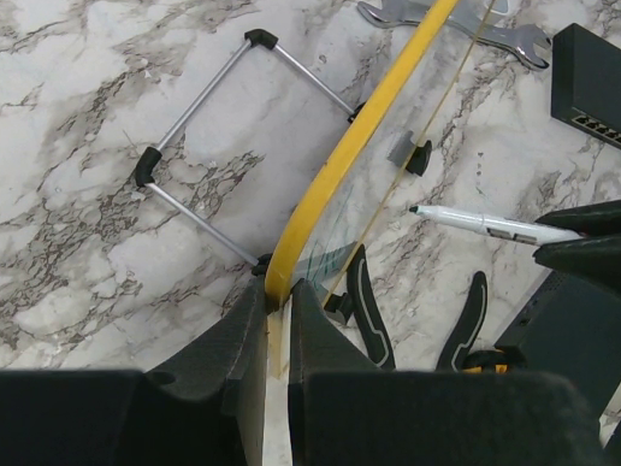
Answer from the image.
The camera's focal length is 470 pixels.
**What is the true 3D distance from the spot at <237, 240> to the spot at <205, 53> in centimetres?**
The spot at <237, 240> and the spot at <205, 53> sit about 13.7cm from each other.

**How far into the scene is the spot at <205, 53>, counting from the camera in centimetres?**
In this image, the depth of the spot at <205, 53> is roughly 33.5cm.

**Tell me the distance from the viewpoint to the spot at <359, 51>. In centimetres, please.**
From where the picture was taken, the spot at <359, 51> is about 39.1cm away.

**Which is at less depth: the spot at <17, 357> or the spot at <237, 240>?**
Comparing how far the spot at <17, 357> and the spot at <237, 240> are from the camera, the nearer is the spot at <17, 357>.

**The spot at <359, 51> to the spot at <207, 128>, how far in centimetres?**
The distance separating the spot at <359, 51> and the spot at <207, 128> is roughly 15.2cm.

